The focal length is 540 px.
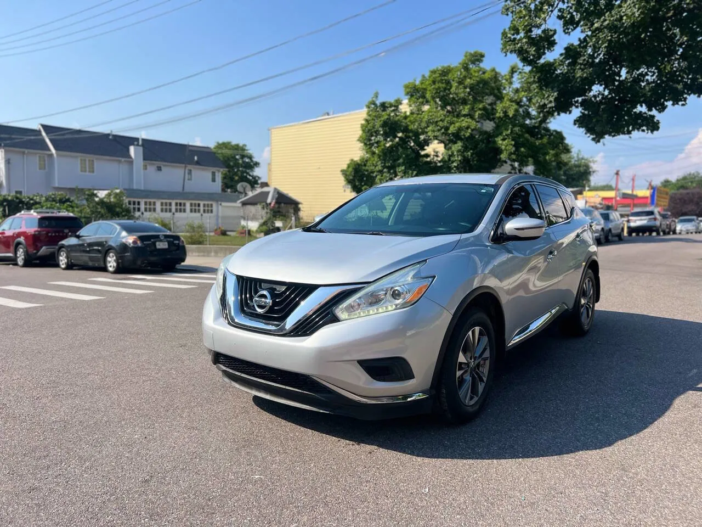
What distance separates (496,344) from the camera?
4211 millimetres

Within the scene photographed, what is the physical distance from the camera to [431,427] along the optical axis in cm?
377

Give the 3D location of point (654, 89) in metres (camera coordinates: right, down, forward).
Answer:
(9.00, -5.17, 16.19)

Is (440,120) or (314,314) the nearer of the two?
(314,314)

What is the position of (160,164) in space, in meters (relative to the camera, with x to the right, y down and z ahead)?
(-17.33, -9.00, 49.56)

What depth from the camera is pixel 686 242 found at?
29156 millimetres

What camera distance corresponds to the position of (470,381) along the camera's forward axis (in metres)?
3.82

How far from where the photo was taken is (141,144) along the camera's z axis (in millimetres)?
49375

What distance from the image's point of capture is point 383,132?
24.4 meters

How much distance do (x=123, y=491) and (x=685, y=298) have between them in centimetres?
954

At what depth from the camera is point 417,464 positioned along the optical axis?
3.27 m

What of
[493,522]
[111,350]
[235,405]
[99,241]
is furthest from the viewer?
[99,241]

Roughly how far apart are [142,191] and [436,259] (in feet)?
144

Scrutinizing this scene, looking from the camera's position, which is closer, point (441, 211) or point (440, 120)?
point (441, 211)

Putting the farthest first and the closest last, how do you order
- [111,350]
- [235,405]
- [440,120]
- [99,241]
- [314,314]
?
1. [440,120]
2. [99,241]
3. [111,350]
4. [235,405]
5. [314,314]

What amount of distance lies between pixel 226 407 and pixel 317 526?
1731 millimetres

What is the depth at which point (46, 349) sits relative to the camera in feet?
19.6

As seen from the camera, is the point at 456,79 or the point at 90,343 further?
the point at 456,79

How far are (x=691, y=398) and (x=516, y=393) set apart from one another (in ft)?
4.60

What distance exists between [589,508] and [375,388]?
4.20ft

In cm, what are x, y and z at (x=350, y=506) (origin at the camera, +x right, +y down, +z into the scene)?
(0, 125, 280)

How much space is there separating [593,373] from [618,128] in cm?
1463

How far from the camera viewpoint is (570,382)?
187 inches
